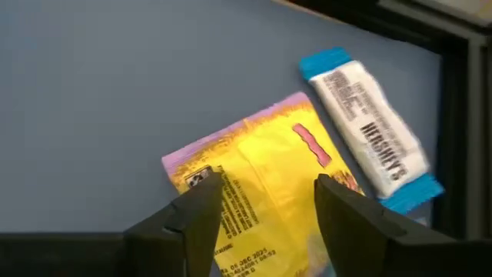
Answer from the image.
Sliding the yellow packet located at (268, 161) straight sideways in the image until it meets the blue-and-white bar, which direction would it travel: right or left? -> right
Scanning sideways across the image, starting from which edge, left or right, would the blue-and-white bar turn up later? -> left
